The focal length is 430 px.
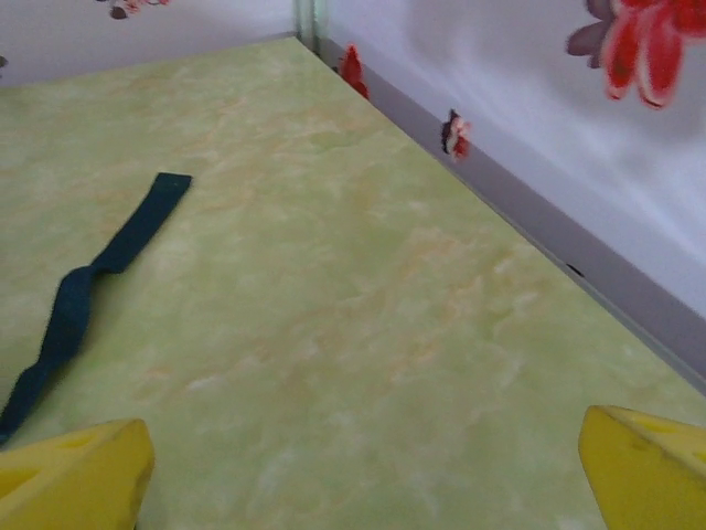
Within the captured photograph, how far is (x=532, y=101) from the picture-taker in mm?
294

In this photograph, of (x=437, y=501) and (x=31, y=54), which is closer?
(x=437, y=501)

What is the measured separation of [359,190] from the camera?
0.302 m

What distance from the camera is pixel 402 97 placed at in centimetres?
41.8

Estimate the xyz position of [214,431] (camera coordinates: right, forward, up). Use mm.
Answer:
(-62, 187, -72)

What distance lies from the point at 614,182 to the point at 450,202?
4.00 inches

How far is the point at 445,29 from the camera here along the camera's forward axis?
0.339 m

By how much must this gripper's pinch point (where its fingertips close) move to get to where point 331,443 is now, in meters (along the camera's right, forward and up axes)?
(-0.012, 0.093, -0.040)

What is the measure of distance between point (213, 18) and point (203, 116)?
0.163m

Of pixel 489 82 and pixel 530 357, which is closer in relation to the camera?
pixel 530 357

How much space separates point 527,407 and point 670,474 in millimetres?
140

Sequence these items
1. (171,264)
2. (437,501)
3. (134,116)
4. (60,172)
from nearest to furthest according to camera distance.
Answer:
(437,501), (171,264), (60,172), (134,116)

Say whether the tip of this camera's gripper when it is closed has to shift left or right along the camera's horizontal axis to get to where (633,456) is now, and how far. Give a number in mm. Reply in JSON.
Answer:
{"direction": "right", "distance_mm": 48}

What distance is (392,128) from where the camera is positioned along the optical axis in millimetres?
357

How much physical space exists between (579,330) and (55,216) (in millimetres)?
323

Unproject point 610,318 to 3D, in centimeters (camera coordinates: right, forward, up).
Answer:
(14.1, 23.6, -2.9)

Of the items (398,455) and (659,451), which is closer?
(659,451)

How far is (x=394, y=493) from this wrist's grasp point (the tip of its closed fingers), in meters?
0.099

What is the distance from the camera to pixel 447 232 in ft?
0.907

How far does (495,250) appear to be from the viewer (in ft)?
0.880

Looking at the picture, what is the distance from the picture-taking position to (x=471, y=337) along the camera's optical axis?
0.225 meters

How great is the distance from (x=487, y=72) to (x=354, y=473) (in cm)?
28.8

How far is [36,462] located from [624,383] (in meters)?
0.234

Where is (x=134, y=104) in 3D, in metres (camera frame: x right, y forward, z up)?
(-0.192, 0.369, 0.140)

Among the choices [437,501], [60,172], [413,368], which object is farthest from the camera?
[60,172]

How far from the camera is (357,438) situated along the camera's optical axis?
18.7 cm

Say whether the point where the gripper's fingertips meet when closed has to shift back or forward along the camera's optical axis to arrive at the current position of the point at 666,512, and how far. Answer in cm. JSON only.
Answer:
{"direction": "back", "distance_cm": 2.4}
